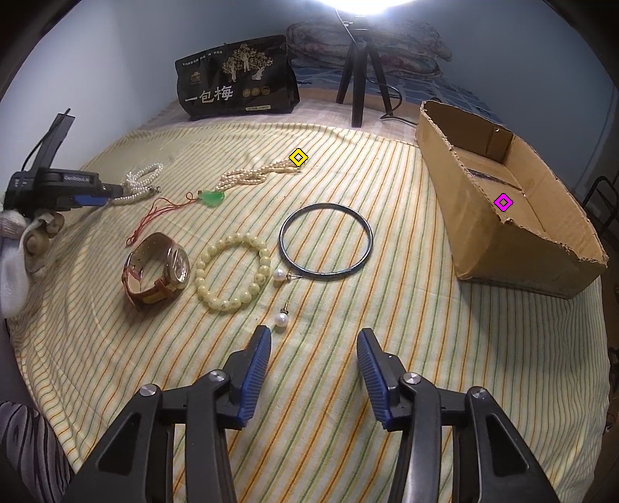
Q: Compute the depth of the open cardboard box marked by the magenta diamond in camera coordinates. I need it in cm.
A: 19.8
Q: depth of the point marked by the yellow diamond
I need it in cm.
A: 24.6
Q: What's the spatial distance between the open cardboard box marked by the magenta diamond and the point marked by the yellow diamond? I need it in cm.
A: 24.4
